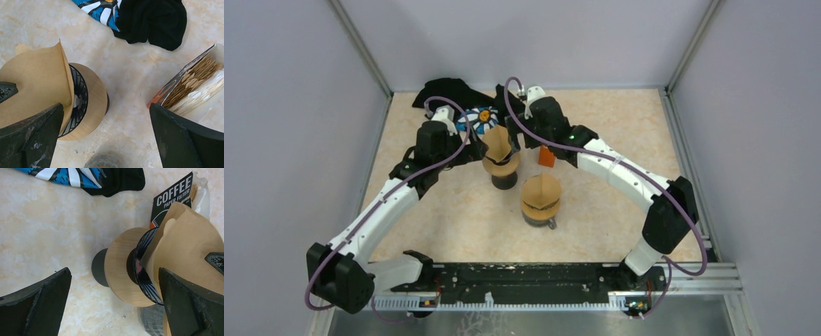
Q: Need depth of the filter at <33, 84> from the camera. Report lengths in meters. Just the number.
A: 0.157
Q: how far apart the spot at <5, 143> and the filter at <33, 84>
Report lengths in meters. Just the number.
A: 0.102
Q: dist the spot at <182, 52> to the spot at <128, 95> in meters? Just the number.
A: 0.166
